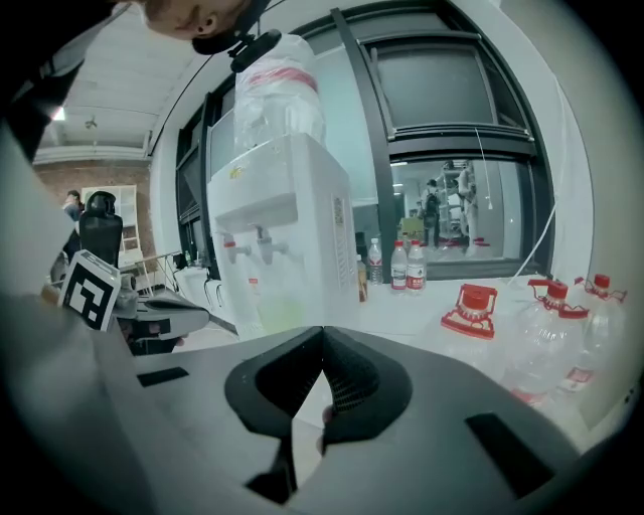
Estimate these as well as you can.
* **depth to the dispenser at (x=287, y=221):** 276 mm
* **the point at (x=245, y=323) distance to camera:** 377 mm
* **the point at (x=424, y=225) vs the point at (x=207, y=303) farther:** The point at (x=207, y=303)
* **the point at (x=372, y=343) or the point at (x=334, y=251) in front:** The point at (x=372, y=343)
